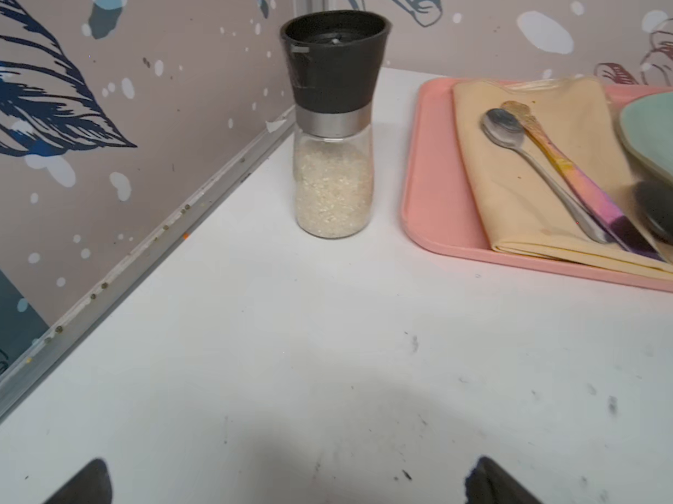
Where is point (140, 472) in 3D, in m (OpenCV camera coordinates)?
(-0.096, 0.102, 0.166)

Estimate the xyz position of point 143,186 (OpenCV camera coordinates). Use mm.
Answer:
(-183, -58, 330)

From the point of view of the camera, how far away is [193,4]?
13.07 inches

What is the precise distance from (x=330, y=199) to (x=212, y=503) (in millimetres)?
182

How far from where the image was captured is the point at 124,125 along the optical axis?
0.971 ft

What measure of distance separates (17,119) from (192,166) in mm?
171

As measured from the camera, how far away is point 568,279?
0.860 ft

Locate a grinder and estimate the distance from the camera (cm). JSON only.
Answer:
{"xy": [332, 127], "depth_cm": 23.3}

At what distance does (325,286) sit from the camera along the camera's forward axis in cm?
25.2

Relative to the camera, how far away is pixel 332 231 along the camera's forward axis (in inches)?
10.87

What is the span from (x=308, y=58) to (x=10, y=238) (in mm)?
234

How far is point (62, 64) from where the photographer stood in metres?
0.238

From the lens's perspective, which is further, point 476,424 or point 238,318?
point 238,318

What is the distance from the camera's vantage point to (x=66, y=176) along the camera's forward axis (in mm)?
260

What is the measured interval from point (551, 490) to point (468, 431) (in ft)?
0.123

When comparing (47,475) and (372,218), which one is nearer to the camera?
(47,475)

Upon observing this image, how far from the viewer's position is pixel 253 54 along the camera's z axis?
17.07 inches

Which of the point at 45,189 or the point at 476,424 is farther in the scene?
the point at 45,189
